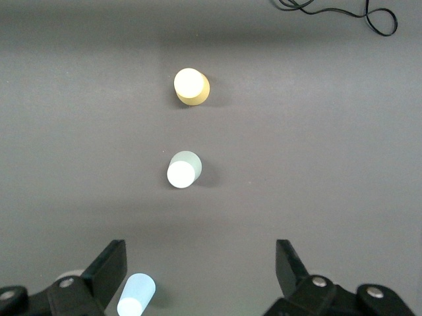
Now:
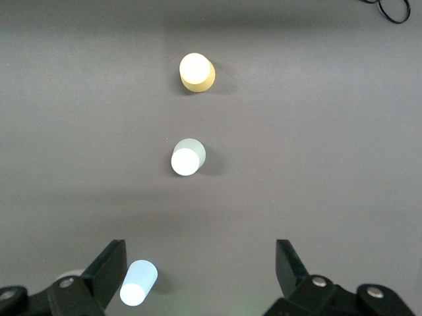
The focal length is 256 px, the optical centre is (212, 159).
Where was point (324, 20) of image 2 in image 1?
[315, 33]
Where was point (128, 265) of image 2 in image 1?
[127, 276]
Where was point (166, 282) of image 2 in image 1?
[164, 295]
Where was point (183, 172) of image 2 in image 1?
[179, 185]
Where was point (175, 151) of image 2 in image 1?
[171, 163]
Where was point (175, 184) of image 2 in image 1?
[172, 195]
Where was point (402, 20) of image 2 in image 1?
[390, 32]
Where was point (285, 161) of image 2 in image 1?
[280, 172]
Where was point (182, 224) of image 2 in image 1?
[179, 236]
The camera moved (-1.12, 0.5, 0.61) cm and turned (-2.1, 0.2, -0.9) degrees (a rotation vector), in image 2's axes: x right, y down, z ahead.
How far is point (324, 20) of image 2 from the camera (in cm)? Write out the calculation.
Match in image 1: (315, 33)
Lens distortion: small
With the camera's turn undone = (315, 33) rotated by (2.1, -0.2, 0.9) degrees = (318, 23)
Shift in x = 318 - 324 = -6 px, too small to triangulate
Depth ≈ 53.4 cm
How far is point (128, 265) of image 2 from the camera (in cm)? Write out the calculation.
Match in image 1: (127, 276)
Lens distortion: small
With the camera's turn undone = (127, 276) rotated by (2.1, -0.2, 0.9) degrees = (126, 264)
Shift in x = 126 - 128 = -2 px, too small to triangulate
Depth ≈ 64.9 cm
